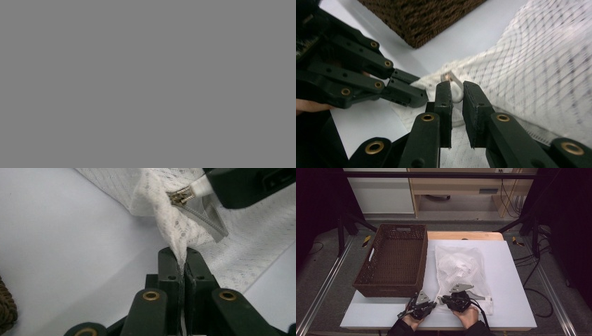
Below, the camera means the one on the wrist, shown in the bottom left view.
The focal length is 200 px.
From the viewpoint of this photo, the point at (205,332) is 7 cm away.
The estimated depth of the zipper slider at (180,196) from the camera is 9 cm.
The point at (57,262) sits 11 cm from the camera.
The point at (97,311) lies at roughly 10 cm from the camera.
distance from the point at (97,311) to the zipper slider at (180,196) is roughly 7 cm
